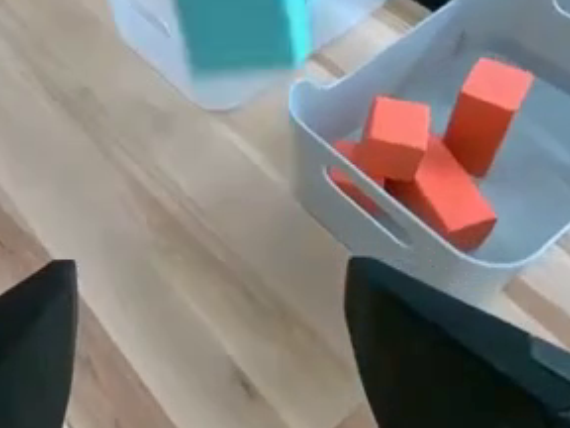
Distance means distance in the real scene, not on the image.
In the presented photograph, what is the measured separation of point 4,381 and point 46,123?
1.271ft

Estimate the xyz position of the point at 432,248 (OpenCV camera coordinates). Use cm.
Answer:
(6.3, 1.5, 30.3)

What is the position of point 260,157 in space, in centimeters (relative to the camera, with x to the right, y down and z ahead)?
(-1.7, -3.7, 41.8)

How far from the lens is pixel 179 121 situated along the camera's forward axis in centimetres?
42.8

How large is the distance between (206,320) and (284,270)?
5.3 centimetres

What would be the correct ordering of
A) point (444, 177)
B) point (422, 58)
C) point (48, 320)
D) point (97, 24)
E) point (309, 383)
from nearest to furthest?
point (48, 320)
point (309, 383)
point (444, 177)
point (422, 58)
point (97, 24)

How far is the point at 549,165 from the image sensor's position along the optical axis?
41.9 centimetres

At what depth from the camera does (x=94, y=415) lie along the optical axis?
1.059 ft

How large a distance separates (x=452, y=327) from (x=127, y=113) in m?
0.379

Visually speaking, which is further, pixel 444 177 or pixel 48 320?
pixel 444 177

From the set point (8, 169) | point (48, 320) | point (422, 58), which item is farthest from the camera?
point (422, 58)

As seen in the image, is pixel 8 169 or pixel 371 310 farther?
pixel 8 169

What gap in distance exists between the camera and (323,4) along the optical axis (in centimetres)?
43.4

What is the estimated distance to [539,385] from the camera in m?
0.070

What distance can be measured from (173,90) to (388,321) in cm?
37.6

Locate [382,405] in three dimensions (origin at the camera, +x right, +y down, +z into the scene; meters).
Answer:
(0.013, 0.027, 0.098)

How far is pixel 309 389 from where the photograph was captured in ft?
1.115

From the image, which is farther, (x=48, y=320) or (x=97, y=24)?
(x=97, y=24)

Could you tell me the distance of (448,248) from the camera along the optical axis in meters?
0.293

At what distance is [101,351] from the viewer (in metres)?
0.341

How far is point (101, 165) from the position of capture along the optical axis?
1.331ft

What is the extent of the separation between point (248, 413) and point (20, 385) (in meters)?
0.270

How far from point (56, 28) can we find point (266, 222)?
0.780 feet
